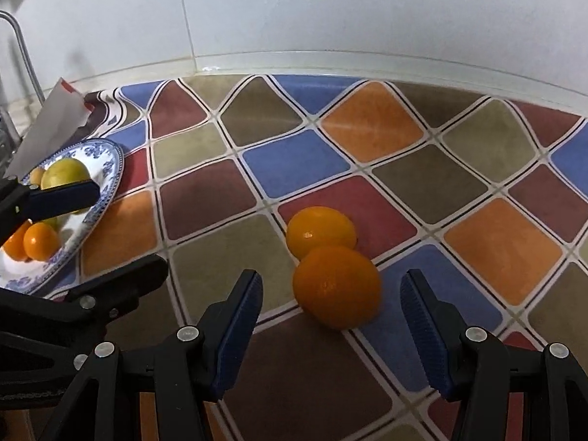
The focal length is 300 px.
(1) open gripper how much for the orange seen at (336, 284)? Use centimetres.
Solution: It measures about 4.1 centimetres.
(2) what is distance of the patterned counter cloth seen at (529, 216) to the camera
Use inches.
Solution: 7.4 inches.
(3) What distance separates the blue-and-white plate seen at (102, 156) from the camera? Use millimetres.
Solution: I'd say 247 millimetres.
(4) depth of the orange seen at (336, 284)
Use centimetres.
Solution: That's 12.3 centimetres.
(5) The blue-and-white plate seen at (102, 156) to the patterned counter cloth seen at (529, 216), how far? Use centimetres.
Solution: Looks like 39.4 centimetres.
